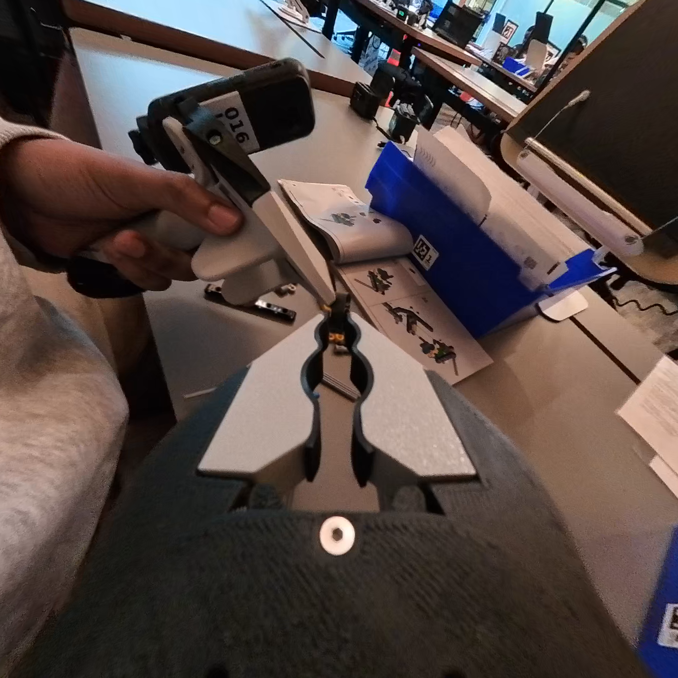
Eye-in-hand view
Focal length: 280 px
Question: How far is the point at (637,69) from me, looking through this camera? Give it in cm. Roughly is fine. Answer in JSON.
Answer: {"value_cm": 36}

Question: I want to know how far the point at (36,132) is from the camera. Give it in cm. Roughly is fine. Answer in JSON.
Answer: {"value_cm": 15}

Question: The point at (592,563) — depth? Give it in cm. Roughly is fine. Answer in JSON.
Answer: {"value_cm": 24}

